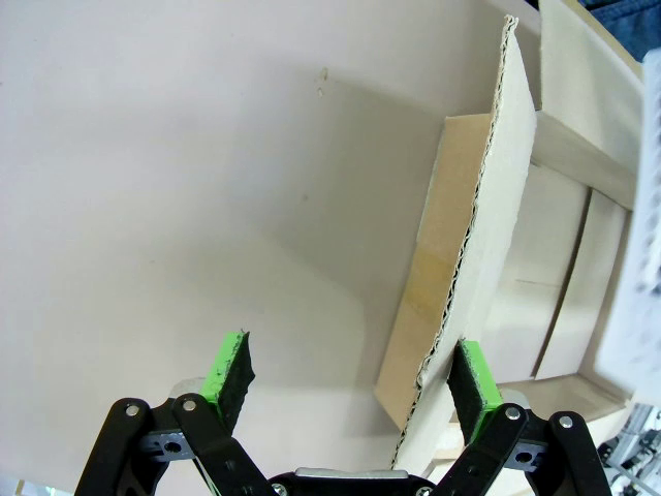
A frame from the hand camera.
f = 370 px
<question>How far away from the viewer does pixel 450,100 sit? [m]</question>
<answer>roughly 0.287 m</answer>
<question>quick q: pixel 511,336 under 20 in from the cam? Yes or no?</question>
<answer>yes</answer>
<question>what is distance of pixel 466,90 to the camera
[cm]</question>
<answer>roughly 28.9 cm</answer>
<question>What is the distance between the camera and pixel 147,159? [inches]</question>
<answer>roughly 9.0 in</answer>
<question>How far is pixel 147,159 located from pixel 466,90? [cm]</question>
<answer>roughly 26.1 cm</answer>
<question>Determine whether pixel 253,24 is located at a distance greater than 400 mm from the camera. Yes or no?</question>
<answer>no</answer>
